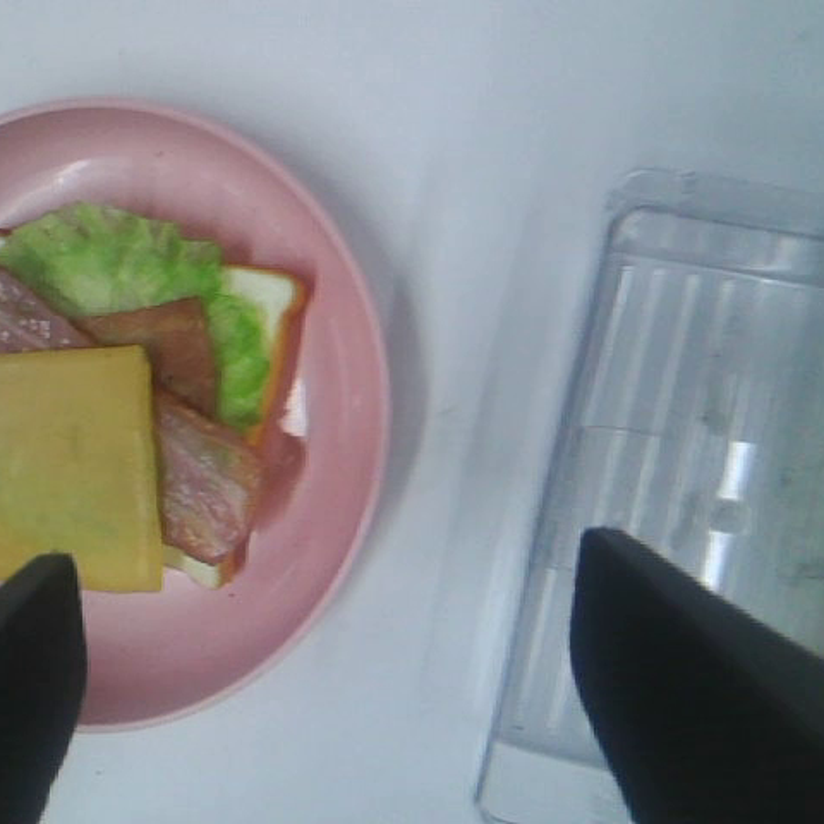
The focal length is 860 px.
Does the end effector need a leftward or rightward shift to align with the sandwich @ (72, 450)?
left

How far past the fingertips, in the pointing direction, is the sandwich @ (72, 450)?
approx. 16 cm

